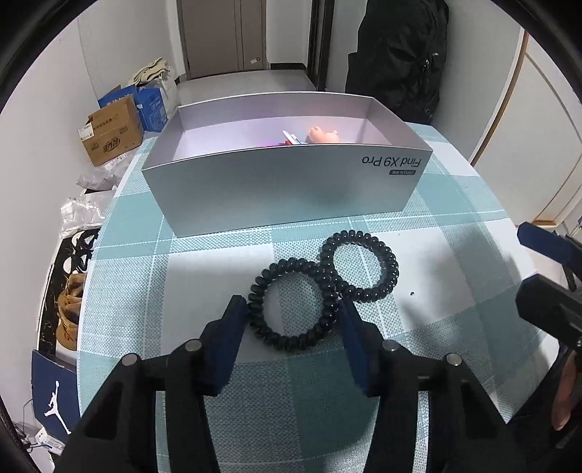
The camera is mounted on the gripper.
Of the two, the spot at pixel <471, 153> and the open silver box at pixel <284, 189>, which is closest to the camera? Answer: open silver box at pixel <284, 189>
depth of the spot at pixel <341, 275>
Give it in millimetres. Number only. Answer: 137
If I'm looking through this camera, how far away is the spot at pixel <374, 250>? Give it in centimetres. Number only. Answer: 14.4
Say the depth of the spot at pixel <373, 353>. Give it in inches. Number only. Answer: 2.9
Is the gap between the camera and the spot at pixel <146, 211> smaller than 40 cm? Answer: Yes
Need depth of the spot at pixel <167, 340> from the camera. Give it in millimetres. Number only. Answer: 109
